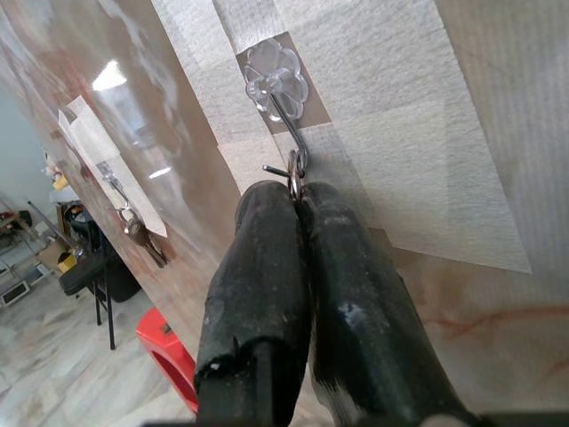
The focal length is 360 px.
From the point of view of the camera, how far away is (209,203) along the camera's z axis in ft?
0.600

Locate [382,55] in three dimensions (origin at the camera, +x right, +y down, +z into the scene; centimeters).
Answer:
(2.2, -3.3, 7.5)

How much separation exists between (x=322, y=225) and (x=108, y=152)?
0.222m

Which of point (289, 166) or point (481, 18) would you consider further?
point (289, 166)

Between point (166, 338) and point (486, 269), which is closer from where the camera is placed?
point (486, 269)

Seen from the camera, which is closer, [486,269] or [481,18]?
[481,18]

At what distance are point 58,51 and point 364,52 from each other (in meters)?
0.224

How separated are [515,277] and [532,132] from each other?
0.117 feet

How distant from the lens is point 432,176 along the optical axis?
0.270 feet

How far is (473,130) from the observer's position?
0.230 feet

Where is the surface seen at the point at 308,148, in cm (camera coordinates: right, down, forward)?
(0.8, -1.8, 10.6)

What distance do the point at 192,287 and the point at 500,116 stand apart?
0.919 ft

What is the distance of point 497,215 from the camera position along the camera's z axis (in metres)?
0.076

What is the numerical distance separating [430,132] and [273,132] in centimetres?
5.2

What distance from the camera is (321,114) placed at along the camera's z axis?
0.316 feet

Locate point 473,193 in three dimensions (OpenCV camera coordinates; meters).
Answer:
(0.042, -0.003, 0.077)

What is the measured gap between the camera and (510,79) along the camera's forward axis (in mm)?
62

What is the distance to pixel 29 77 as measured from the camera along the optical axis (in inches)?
12.03

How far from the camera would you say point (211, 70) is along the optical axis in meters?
0.121

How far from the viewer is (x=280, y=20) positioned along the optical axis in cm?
9.0

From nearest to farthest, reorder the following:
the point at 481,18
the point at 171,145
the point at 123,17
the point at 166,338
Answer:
the point at 481,18 < the point at 123,17 < the point at 171,145 < the point at 166,338

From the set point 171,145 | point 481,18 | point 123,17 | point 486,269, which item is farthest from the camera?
point 171,145
